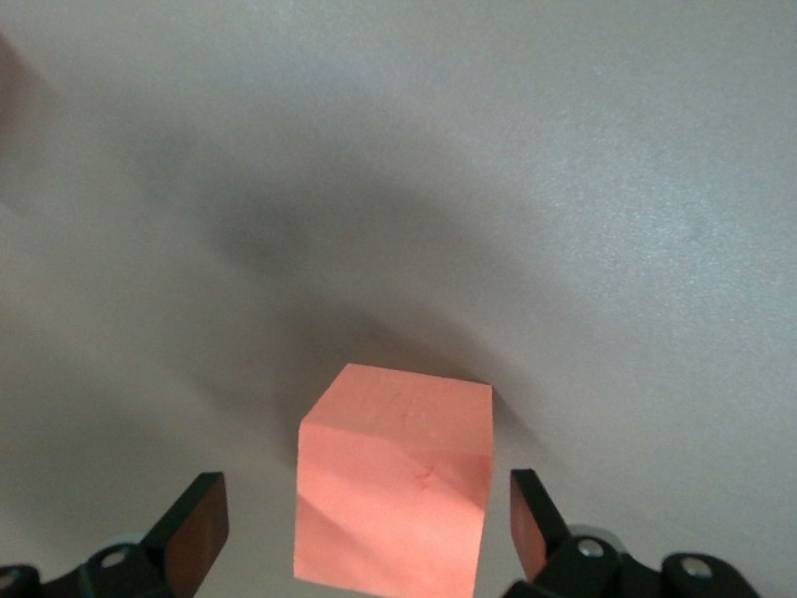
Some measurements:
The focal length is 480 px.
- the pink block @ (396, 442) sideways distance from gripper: 0.4 inches right
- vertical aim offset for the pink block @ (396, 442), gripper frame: 0.7 inches up
